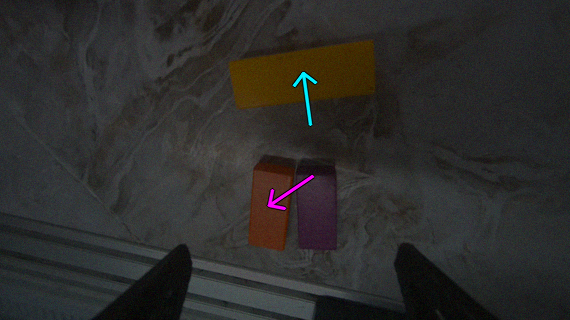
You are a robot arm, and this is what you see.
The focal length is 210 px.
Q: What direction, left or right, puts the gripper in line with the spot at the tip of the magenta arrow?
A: Left.
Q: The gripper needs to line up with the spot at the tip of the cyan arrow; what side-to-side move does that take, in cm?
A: 0.4 cm to the right.
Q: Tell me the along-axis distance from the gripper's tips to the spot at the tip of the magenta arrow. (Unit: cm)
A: 5.6 cm.
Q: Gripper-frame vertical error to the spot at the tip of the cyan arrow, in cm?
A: 6.1 cm up.
